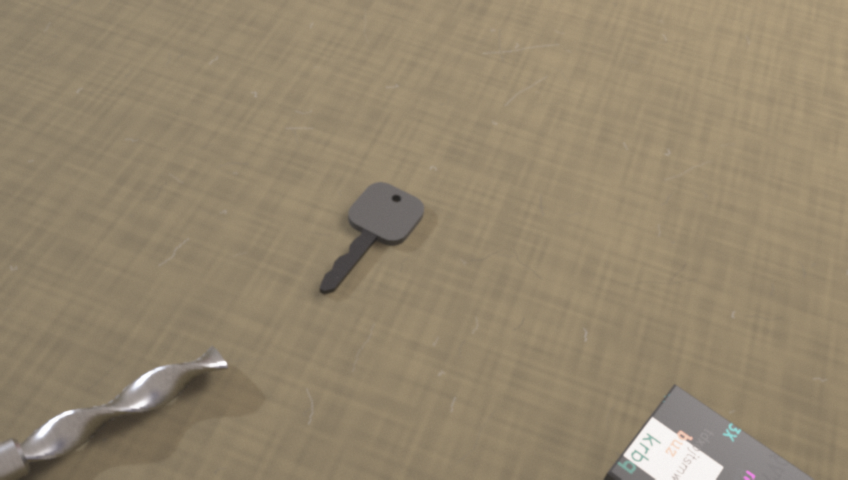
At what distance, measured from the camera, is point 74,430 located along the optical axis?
0.295 metres

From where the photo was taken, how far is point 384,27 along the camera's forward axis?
1.454 ft

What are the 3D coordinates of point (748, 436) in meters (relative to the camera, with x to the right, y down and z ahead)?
(0.093, 0.056, 0.275)

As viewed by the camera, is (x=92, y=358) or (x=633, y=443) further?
(x=92, y=358)

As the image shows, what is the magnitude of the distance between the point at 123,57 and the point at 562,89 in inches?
7.56

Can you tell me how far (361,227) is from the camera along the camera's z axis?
36.3 cm

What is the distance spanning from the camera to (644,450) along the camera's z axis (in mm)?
269

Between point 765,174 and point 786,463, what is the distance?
168 mm

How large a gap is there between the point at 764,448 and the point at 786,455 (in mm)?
56

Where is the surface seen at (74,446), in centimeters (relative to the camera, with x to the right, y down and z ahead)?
(-10.8, 6.4, 29.6)

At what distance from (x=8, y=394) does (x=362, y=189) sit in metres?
0.147

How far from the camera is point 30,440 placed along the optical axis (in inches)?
11.49

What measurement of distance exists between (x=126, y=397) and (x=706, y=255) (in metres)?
0.220

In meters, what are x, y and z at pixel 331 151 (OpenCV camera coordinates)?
(-0.038, -0.036, 0.391)

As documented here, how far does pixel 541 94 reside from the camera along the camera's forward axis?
424mm

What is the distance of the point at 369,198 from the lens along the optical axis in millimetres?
372

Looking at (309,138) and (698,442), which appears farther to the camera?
(309,138)

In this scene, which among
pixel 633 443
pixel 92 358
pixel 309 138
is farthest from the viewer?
pixel 309 138

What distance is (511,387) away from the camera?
0.329m

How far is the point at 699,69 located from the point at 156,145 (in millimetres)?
246

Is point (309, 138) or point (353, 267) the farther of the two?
point (309, 138)

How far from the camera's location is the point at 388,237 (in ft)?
1.183

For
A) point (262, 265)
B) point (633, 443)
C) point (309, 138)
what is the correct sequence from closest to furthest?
point (633, 443)
point (262, 265)
point (309, 138)
